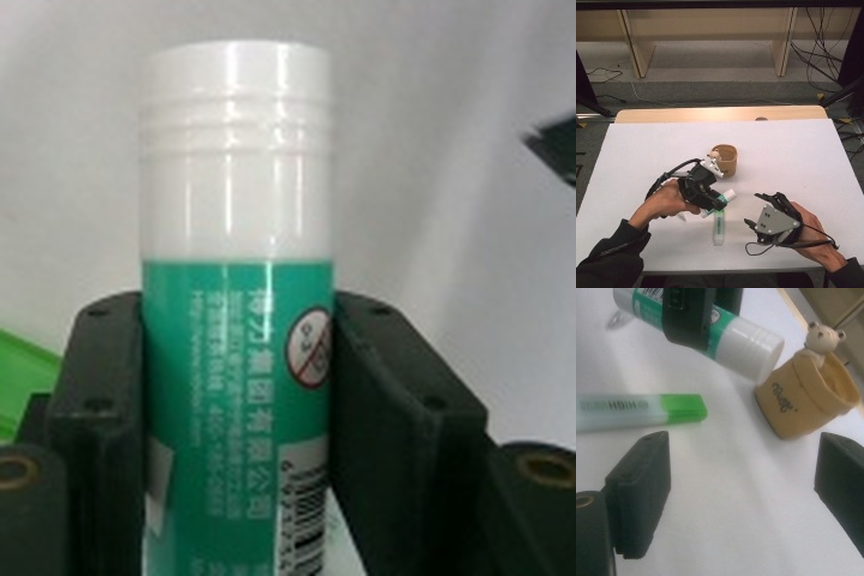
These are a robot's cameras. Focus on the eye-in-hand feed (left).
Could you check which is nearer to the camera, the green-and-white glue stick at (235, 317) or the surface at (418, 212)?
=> The green-and-white glue stick at (235, 317).
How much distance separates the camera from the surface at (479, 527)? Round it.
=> 7 centimetres.
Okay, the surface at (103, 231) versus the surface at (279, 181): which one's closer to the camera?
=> The surface at (279, 181).
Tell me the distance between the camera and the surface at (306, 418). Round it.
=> 9 centimetres.
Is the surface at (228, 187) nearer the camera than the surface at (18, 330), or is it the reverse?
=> The surface at (228, 187).
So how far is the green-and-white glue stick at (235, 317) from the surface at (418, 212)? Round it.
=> 15 centimetres.
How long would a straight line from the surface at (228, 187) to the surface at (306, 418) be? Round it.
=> 3 centimetres.
